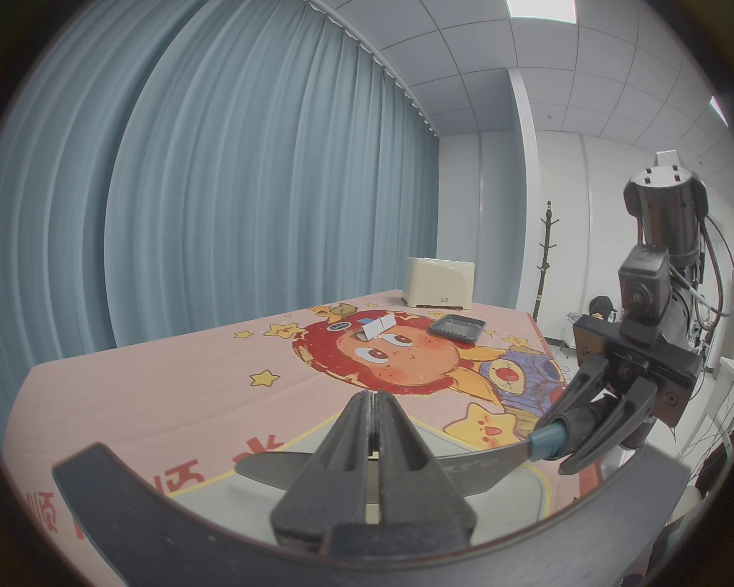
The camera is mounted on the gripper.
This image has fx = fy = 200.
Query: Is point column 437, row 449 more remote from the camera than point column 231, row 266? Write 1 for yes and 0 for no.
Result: 0
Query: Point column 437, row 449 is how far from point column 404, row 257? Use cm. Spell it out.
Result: one hundred ninety-nine centimetres
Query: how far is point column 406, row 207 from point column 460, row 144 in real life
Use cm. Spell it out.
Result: one hundred seventy-two centimetres
